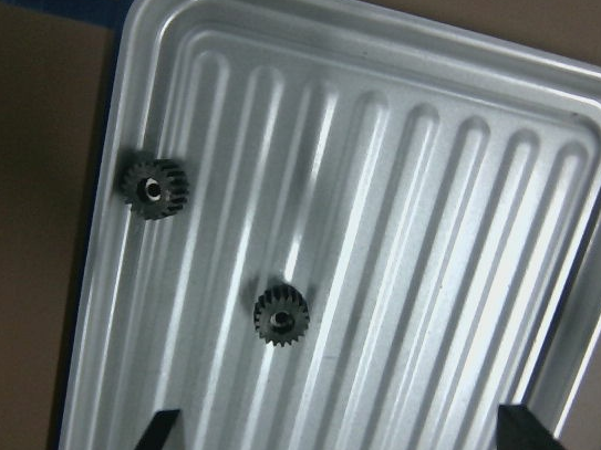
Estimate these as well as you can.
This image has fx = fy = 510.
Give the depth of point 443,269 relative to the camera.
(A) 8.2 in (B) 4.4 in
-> A
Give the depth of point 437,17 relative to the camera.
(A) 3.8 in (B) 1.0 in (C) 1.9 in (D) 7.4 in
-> D
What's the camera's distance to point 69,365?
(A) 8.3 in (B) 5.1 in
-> A
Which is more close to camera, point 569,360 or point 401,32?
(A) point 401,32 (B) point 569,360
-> A
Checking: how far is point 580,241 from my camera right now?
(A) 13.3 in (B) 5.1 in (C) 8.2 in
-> C
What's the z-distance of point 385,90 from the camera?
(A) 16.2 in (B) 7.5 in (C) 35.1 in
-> B
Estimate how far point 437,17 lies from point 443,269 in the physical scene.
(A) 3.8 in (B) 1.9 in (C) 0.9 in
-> A
